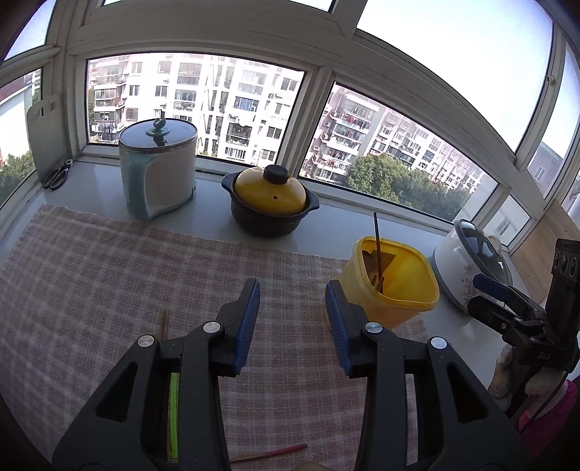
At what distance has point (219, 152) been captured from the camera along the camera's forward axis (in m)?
0.558

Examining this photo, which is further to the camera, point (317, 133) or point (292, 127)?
point (317, 133)

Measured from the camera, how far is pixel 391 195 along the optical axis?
68.5 cm

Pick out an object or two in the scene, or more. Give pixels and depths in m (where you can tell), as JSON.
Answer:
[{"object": "red chopstick", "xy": [276, 453]}, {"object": "yellow lid", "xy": [270, 203], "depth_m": 0.391}, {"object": "cloth", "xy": [109, 275], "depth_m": 0.270}, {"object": "brown chopstick", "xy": [165, 324], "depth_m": 0.260}, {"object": "green stick", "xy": [175, 417]}, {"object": "white board", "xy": [45, 138]}]

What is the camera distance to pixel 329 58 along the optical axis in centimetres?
35.1

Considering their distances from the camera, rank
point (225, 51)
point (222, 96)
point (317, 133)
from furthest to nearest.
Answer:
point (317, 133) > point (222, 96) > point (225, 51)

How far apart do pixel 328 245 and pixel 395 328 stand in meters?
0.232

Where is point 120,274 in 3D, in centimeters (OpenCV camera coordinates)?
(-27.8, 7.5, 28.2)

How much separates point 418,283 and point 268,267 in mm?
263

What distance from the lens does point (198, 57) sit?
369 mm

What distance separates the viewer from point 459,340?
37.9 cm

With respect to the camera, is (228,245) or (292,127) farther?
(292,127)

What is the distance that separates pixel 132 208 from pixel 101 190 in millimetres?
202

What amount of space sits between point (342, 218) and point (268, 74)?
16.21 inches

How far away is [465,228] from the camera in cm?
49.1

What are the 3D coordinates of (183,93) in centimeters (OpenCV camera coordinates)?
(-26.5, -33.4, 42.9)

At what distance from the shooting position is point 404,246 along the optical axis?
32.9cm

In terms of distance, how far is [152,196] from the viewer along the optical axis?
343mm
